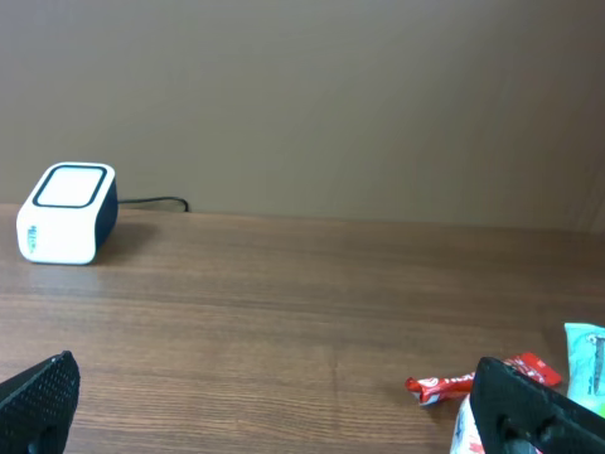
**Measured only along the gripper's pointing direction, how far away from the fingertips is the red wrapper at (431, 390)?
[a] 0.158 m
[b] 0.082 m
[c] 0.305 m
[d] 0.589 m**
a

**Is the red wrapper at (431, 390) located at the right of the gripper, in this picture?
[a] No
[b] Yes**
b

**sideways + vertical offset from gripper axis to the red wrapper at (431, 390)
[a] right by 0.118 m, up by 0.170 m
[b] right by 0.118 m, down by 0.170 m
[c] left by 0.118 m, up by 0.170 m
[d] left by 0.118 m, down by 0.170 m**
b

